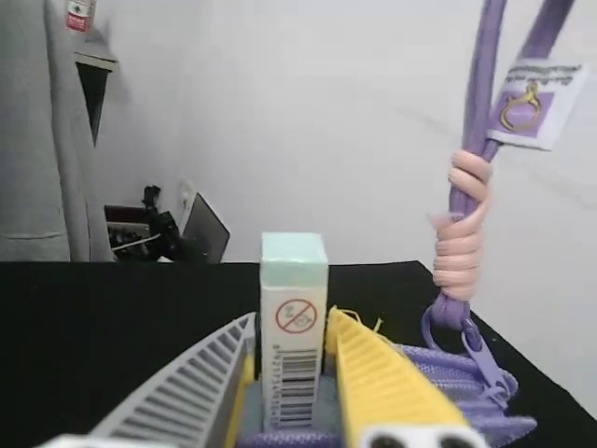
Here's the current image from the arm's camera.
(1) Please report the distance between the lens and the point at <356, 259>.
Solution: Approximately 1018 millimeters
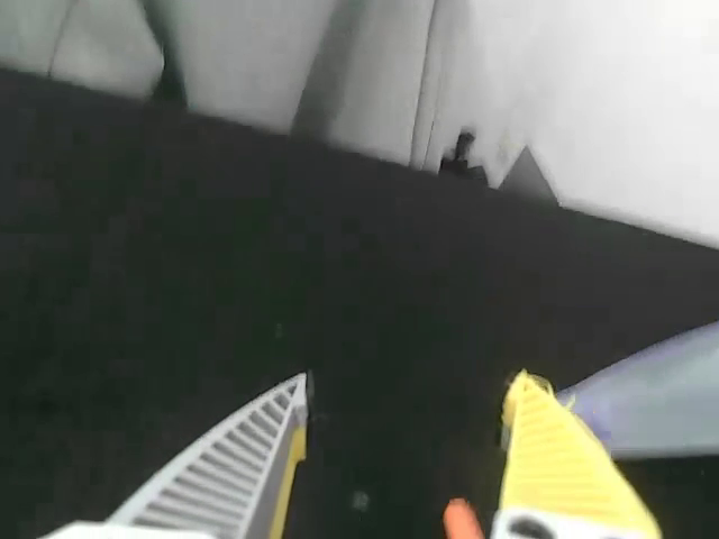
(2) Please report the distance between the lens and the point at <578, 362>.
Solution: Approximately 341 millimeters
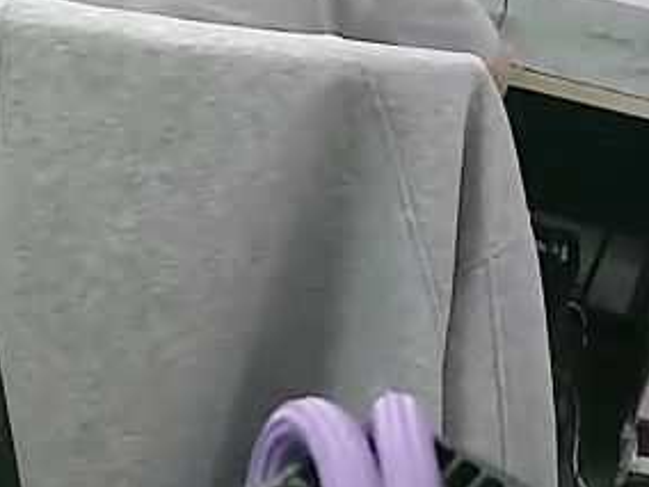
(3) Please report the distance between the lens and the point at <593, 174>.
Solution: Approximately 1623 millimeters
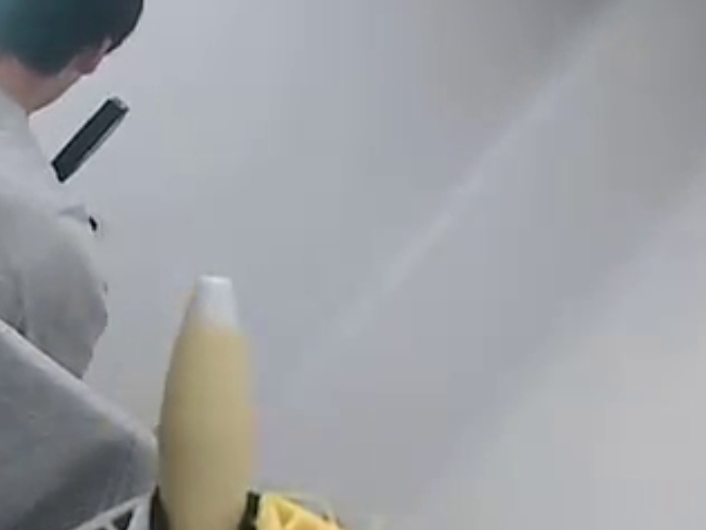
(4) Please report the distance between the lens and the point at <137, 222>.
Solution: Approximately 2279 millimeters
